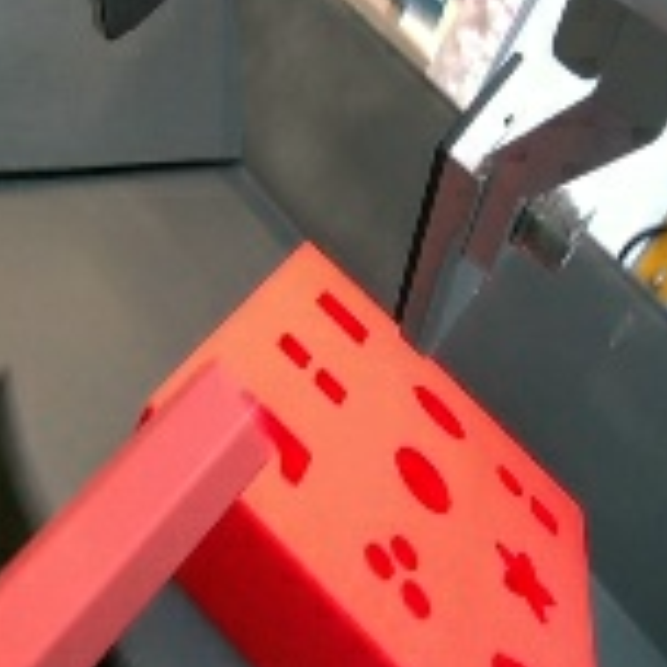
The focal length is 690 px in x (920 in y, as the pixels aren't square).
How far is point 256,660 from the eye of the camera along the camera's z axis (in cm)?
30.7

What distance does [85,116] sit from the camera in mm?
462

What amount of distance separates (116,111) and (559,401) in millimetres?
381

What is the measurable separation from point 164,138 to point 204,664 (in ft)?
1.13

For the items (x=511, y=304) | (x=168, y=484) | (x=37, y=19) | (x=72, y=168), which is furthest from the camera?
(x=511, y=304)

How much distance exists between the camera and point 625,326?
55.5cm

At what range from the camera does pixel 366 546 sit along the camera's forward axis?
0.32 m

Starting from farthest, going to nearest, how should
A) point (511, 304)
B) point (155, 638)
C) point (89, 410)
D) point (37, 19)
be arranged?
point (511, 304) > point (37, 19) > point (89, 410) > point (155, 638)

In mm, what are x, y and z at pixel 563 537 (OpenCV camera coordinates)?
(139, 93, 450)

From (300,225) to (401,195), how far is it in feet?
0.31

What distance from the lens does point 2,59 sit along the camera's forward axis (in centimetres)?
39.8

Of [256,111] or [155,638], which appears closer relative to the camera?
[155,638]

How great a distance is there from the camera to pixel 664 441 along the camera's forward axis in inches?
21.57

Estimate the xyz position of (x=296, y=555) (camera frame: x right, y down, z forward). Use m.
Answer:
(-0.016, 0.069, 0.291)

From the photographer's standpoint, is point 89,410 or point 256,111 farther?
point 256,111

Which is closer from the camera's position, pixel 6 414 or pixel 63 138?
pixel 6 414

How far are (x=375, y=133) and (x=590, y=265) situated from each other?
7.46 inches

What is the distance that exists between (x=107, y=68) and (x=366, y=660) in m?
0.36

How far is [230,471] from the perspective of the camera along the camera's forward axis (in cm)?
20.6

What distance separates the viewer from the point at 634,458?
55.4 centimetres

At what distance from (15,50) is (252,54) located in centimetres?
26.8

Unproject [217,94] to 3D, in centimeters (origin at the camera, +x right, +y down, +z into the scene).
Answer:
(-10.6, -16.4, 60.9)

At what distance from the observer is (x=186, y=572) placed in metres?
0.31
